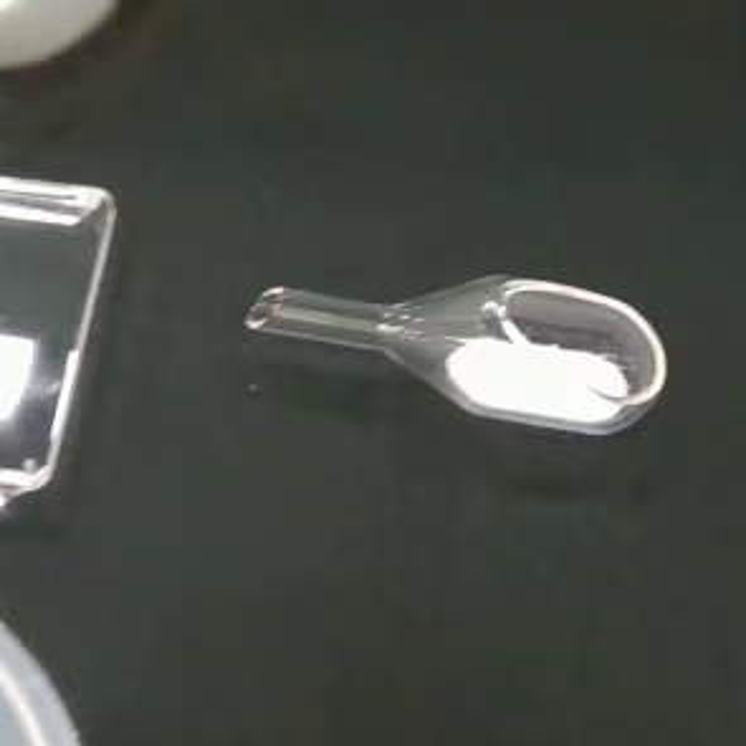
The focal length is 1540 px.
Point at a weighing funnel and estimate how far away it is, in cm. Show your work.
Location: (524, 360)
Edge pixels: (256, 303), (664, 377)
Size in the image = √((664 - 256)² + (377 - 303)²) = 415 px
Physical size ≈ 10.9 cm
Distance from the camera = focal length × physical size / size in the image = 1540 × 10.9 / 415 = 40.4 cm
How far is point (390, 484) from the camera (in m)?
0.38
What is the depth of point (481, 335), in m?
0.39
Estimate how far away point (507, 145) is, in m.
0.45
